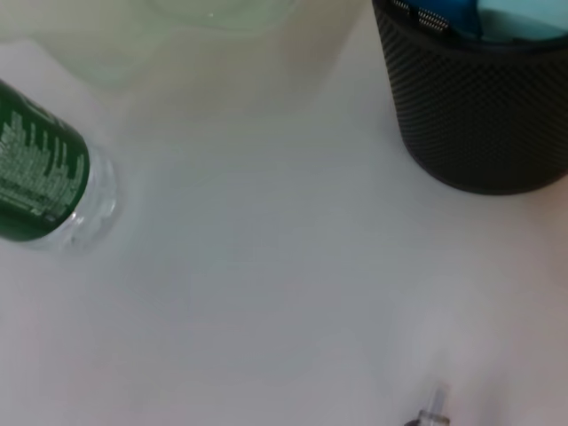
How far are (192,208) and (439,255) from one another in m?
0.11

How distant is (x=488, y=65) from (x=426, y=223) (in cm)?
9.9

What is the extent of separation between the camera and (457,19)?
133mm

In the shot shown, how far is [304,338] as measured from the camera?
216 millimetres

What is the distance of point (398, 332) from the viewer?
207 mm

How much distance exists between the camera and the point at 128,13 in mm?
288

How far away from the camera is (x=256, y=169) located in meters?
0.25

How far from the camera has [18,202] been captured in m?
0.21

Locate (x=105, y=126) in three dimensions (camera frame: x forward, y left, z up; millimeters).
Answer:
(278, 95, 45)

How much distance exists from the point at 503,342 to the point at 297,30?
0.548 feet

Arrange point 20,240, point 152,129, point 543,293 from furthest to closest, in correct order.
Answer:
point 152,129, point 20,240, point 543,293

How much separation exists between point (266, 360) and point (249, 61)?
0.467ft

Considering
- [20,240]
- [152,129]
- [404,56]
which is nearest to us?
[404,56]

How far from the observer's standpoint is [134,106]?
276mm

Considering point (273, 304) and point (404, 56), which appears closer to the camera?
point (404, 56)

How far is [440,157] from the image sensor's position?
19.2 cm

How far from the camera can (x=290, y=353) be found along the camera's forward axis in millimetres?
216

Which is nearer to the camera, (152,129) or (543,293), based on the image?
(543,293)

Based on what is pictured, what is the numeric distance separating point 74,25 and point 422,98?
0.22 m

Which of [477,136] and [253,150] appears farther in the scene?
[253,150]

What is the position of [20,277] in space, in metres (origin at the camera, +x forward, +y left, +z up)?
(0.265, 0.131, -0.031)

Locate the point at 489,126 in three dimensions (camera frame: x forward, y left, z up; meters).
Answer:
(0.156, -0.057, 0.025)

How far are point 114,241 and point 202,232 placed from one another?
4.5cm
